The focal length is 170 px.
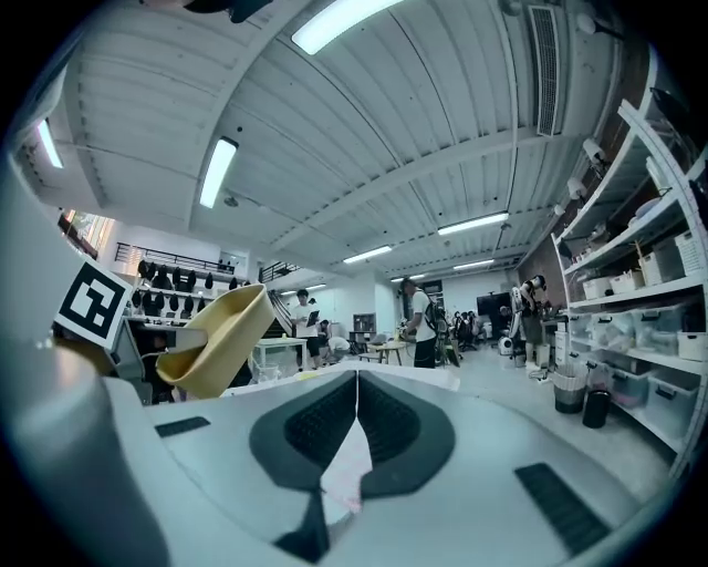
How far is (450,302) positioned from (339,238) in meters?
4.294

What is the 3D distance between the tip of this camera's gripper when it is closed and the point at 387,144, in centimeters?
226.7

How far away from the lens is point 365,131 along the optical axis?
141.7cm

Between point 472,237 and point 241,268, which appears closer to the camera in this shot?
point 472,237

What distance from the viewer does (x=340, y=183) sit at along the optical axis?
2.198m

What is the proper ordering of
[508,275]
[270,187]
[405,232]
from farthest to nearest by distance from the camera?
[508,275] > [405,232] > [270,187]

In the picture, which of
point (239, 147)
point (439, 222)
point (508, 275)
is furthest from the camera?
point (508, 275)

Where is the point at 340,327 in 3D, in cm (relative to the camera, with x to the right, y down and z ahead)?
(-56.2, 141.2, 578.1)

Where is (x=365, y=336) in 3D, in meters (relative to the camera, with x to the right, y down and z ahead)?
(0.318, 1.632, 5.445)

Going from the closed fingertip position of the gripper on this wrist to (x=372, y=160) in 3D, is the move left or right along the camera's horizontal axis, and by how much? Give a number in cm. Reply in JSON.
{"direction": "right", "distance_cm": 21.0}

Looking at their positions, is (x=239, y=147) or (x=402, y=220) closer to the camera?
(x=239, y=147)

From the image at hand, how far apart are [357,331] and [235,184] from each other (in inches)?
201.91

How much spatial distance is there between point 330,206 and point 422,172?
1532mm

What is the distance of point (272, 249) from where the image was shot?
150.57 inches

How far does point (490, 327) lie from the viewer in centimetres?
482.9

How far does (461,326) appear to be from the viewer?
163.52 inches

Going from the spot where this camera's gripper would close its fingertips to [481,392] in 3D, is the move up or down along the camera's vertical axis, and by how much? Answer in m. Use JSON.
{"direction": "down", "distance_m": 1.408}

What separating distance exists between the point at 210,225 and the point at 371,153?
3.410 m

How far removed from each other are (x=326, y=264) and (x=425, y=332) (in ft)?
13.491

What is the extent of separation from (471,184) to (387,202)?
1.401 m

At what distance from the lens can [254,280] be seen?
355.5 centimetres

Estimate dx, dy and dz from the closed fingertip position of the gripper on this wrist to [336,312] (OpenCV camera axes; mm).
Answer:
(-683, 866, 5807)

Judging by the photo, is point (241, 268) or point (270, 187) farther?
point (241, 268)

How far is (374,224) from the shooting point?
3.309m

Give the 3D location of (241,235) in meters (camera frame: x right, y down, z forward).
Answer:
(-2.627, -1.194, 3.311)

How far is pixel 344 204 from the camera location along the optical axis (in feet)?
8.057

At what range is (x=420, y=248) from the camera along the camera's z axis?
4385 mm
